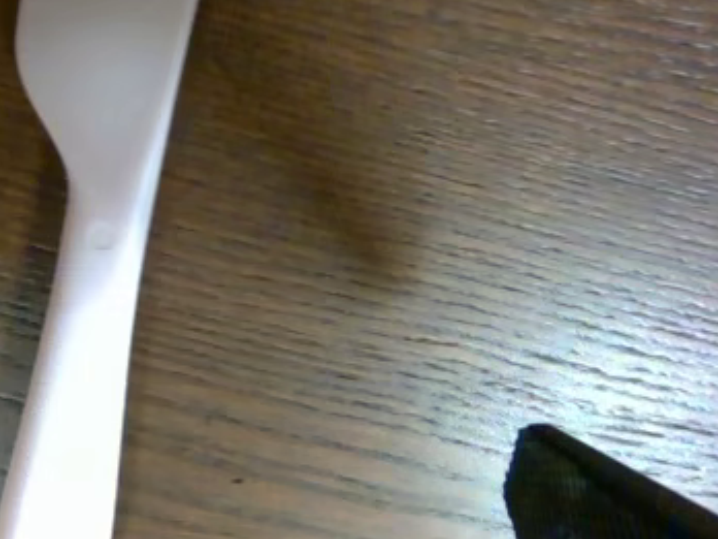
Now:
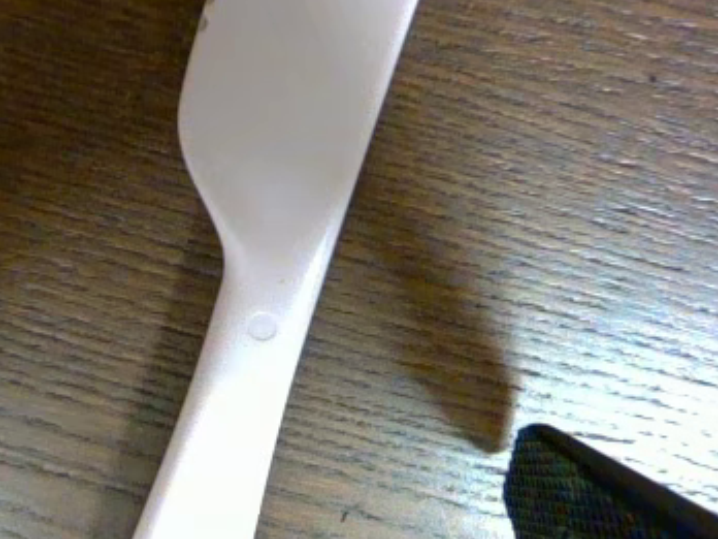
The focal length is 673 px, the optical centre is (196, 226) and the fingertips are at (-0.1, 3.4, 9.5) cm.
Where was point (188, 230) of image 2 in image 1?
[41, 156]
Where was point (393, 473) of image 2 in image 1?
[248, 379]
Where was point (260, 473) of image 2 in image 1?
[118, 395]
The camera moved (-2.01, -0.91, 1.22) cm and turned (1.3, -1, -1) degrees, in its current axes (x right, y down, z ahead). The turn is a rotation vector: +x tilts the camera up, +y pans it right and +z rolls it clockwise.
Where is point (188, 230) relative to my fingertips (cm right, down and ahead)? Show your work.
Same point in image 1: (41, 156)
Lens distortion: small
Without the rotation = (41, 156) rotated by (-1.3, 1, 1) degrees = (55, 169)
Disparity in x = 55 - 188 = -133 px
Pixels from centre = 55 - 196 = -141 px
Depth = (focal length * move right - pixels from centre * move ahead) / disparity = (673 * (-2.01) - (-141) * 1.22) / (-133) = (-1352.73 - (-172.02)) / (-133) = -1180.71 / (-133) = 8.9 cm
Right of the camera = (x - centre x) * depth / focal length = (188 - 196) * 8.9 / 673 = -0.1 cm
Down from the camera = (y - centre y) * depth / focal length = (230 - 226) * 8.9 / 673 = 0.1 cm
From the fingertips = (right, down, depth) - fingertips = (-0.1, 0.1, 8.9) - (-0.1, 3.4, 9.5) = (0.0, -3.3, -0.6) cm
If I closed now, would that point be between the fingertips? no
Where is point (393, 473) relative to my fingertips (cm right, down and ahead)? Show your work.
Same point in image 1: (248, 379)
Lens distortion: small
Without the rotation = (248, 379) rotated by (-1.3, 1, 1) degrees = (257, 396)
Disparity in x = 257 - 393 = -136 px
Pixels from centre = 257 - 196 = 61 px
Depth = (focal length * move right - pixels from centre * move ahead) / disparity = (673 * (-2.01) - 61 * 1.22) / (-136) = (-1352.73 - 74.42) / (-136) = -1427.15 / (-136) = 10.5 cm
Right of the camera = (x - centre x) * depth / focal length = (393 - 196) * 10.5 / 673 = 3.1 cm
Down from the camera = (y - centre y) * depth / focal length = (473 - 226) * 10.5 / 673 = 3.9 cm
From the fingertips = (right, down, depth) - fingertips = (3.1, 3.9, 10.5) - (-0.1, 3.4, 9.5) = (3.2, 0.5, 1.0) cm
If I closed now, would that point be between the fingertips? maybe
